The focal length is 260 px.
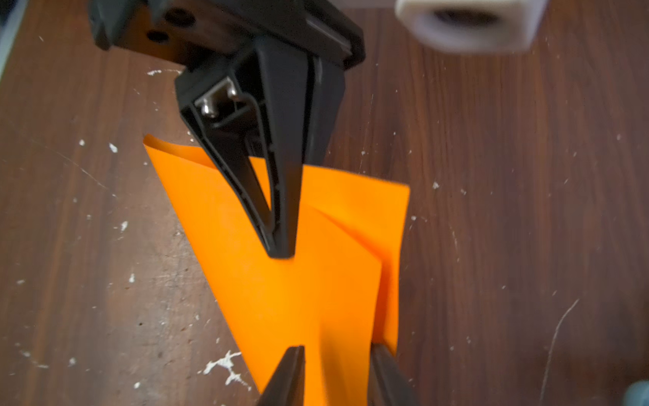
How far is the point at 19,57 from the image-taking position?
22.2cm

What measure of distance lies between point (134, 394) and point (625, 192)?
1.409 feet

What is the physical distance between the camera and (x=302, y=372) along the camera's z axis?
0.266 ft

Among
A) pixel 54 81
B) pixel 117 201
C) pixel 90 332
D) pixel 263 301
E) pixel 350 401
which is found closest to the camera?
pixel 350 401

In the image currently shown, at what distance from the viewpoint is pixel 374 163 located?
22.4 centimetres

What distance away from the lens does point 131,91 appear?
8.74 inches

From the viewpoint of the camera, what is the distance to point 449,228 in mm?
214

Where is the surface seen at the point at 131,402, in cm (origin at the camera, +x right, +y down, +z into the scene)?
(-12.6, 12.1, 16.2)

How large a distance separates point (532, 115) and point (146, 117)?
0.352 metres

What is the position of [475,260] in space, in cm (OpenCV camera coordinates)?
(12.3, 4.4, 20.8)

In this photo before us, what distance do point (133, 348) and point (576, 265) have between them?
0.348m

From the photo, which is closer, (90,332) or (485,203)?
(90,332)

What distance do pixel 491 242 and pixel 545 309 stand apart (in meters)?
0.062

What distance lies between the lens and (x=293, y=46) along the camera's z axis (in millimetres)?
106

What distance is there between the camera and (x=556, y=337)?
19.7cm

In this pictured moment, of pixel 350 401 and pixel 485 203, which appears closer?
pixel 350 401

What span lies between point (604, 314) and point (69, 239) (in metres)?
0.419

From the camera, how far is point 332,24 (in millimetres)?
124

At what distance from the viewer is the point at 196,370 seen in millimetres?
170

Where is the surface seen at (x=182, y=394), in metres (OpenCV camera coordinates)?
(-0.095, 0.119, 0.166)

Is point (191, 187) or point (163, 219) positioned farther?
point (163, 219)

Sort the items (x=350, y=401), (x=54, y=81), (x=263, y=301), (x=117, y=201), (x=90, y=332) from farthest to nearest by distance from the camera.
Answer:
(x=54, y=81)
(x=117, y=201)
(x=90, y=332)
(x=263, y=301)
(x=350, y=401)

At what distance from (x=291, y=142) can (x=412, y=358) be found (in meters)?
0.169
